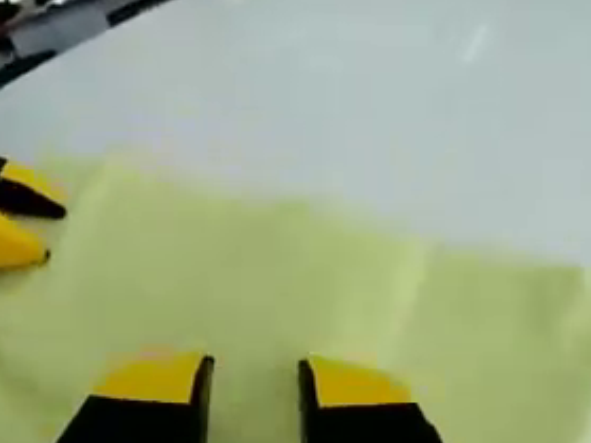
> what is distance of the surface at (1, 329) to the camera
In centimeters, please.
17.5 centimeters.
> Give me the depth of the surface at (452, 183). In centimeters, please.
20.6 centimeters.
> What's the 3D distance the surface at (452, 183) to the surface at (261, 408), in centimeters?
13.5 centimeters.
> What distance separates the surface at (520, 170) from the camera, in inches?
7.9 inches.
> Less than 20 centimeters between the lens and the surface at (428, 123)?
No.
